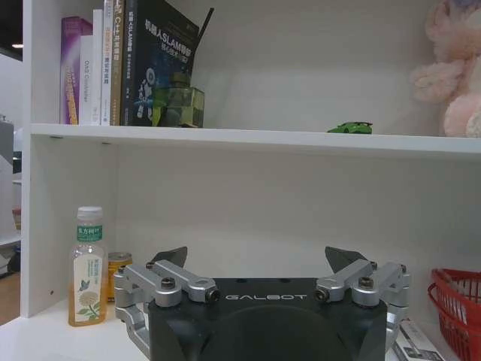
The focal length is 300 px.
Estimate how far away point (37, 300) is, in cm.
53.6
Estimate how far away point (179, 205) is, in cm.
70.1
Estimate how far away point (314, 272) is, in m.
0.641
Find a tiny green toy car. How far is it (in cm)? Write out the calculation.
Location: (353, 127)
Opposite edges: (334, 127), (371, 127)
Apparent size = 371 − 334 = 37 px
Physical size ≈ 5.3 cm
Depth = focal length × physical size ÷ apparent size = 300 × 5.3 ÷ 37 = 43.0 cm
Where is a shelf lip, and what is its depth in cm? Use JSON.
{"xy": [383, 146], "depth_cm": 37.8}
